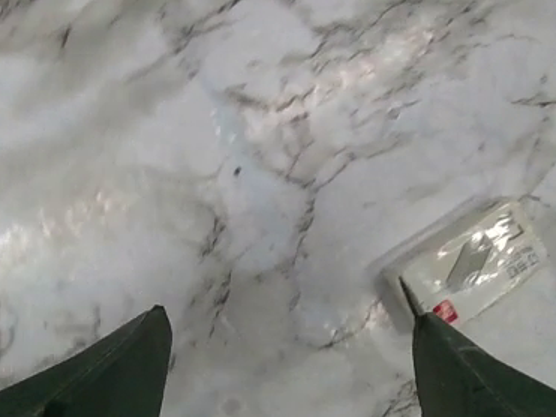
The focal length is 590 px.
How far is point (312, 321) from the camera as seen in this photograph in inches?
8.57

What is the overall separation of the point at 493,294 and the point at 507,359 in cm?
3.6

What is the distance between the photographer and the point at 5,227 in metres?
0.202

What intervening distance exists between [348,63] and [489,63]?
58 millimetres

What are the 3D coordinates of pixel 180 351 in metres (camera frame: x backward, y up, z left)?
(-0.210, -0.051, 0.035)

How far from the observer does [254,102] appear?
0.217 metres

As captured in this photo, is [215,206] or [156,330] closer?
[156,330]

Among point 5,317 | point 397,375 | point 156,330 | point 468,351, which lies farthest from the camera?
point 397,375

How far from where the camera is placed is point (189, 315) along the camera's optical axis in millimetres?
211

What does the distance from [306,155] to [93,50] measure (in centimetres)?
8.2

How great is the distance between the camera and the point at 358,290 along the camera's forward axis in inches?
8.70

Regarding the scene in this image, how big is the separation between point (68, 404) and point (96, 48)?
15.0cm

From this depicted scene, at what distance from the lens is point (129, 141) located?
0.688 ft

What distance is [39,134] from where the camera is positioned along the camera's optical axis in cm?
20.5

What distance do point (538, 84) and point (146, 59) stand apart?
0.154 meters

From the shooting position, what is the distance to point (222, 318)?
213mm

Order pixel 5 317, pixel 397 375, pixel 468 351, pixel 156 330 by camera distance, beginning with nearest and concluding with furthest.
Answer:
pixel 468 351 < pixel 156 330 < pixel 5 317 < pixel 397 375

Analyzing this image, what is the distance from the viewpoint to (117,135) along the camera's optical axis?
8.24 inches

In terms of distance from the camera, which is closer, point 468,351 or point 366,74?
point 468,351

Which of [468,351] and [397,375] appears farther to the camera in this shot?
[397,375]

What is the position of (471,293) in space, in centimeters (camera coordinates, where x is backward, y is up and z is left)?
(-21.2, -3.1, -7.2)

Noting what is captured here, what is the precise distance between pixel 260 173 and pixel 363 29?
0.068 metres

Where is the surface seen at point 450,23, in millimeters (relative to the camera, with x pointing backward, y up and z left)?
(-231, 72, -68)
